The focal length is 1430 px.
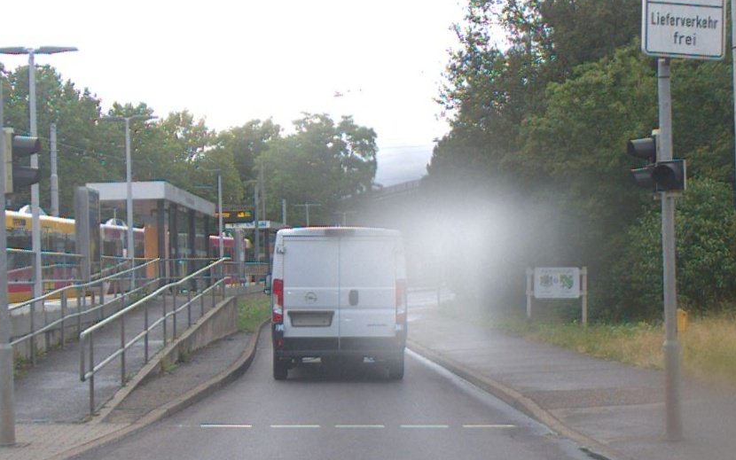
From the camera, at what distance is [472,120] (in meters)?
43.8

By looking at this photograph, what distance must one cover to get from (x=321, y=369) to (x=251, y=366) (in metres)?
1.46

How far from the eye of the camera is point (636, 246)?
103 feet

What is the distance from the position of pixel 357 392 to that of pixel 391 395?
0.61 m

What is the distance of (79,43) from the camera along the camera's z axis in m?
22.4

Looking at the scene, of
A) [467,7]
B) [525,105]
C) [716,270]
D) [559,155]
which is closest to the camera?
[716,270]

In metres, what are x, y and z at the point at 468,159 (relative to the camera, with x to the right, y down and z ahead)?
(3.05, -2.04, 43.53)

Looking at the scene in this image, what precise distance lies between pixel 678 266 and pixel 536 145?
221 inches

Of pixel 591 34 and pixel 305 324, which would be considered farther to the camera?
pixel 591 34

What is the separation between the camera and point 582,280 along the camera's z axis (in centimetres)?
3183

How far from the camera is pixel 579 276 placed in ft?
104

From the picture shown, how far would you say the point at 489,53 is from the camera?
4265cm

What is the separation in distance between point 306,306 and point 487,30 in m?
23.5

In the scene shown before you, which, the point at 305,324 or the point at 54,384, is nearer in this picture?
the point at 54,384

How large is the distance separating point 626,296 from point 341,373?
40.2 feet

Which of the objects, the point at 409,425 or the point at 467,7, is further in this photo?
the point at 467,7

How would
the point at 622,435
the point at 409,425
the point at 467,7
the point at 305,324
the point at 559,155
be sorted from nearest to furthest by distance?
the point at 622,435
the point at 409,425
the point at 305,324
the point at 559,155
the point at 467,7

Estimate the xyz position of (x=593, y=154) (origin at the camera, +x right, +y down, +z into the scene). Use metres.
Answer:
(5.14, -1.63, 32.70)

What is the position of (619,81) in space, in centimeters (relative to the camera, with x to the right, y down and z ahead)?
(572, -321, 3260)

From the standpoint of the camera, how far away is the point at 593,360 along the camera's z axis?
2145 cm

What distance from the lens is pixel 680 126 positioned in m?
34.9

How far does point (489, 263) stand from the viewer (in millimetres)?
43966

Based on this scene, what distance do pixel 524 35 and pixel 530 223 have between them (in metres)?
10.8
